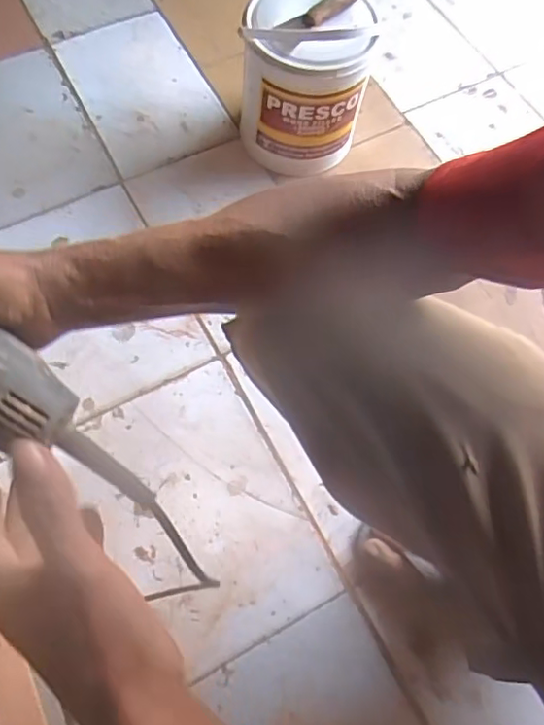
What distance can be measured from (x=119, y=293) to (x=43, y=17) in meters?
0.807

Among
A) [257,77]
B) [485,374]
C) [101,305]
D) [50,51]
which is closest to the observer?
[101,305]

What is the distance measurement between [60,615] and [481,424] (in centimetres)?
28.7

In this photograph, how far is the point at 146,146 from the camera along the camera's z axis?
0.860 m

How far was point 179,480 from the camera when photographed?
2.285ft

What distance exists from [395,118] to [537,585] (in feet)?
2.496

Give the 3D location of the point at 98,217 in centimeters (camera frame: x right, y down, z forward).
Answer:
(-24.8, -20.8, 81.9)

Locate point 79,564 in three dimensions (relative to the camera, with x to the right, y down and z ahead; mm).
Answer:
(-86, 88, 261)

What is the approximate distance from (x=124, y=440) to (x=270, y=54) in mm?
499

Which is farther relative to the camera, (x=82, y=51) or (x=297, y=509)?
(x=82, y=51)

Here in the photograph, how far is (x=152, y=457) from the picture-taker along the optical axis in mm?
704

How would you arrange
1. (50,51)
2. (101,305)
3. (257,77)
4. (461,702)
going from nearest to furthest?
1. (101,305)
2. (461,702)
3. (257,77)
4. (50,51)

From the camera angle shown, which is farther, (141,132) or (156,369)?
(141,132)

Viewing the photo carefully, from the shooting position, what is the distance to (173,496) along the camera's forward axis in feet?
2.260

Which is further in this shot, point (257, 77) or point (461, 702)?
point (257, 77)

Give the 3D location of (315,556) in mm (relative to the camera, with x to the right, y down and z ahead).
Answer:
(47, 217, 683)

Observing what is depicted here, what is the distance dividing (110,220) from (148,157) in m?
0.119

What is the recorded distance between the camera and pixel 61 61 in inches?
35.76

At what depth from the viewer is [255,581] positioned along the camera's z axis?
666mm

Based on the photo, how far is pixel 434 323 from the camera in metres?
0.409

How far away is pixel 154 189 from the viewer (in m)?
0.846

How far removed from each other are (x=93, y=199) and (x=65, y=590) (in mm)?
677

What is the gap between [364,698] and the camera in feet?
2.094
